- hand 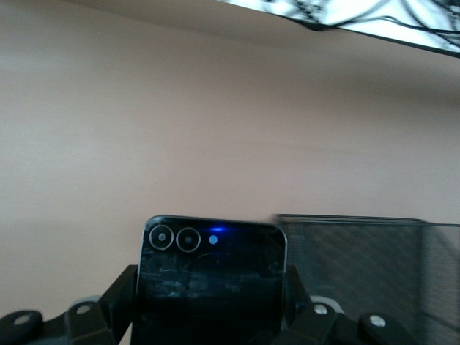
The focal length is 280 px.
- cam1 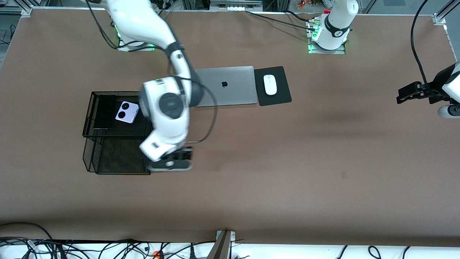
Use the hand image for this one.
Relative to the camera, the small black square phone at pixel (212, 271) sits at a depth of 0.138 meters.
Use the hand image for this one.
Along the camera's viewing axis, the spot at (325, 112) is 0.397 meters out.
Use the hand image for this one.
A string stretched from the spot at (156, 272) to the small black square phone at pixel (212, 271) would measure 0.027 meters.
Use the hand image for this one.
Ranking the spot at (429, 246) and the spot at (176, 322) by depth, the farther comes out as the spot at (429, 246).
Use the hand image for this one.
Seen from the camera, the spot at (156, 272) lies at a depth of 0.138 meters.
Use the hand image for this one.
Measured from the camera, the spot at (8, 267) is 0.295 meters away.
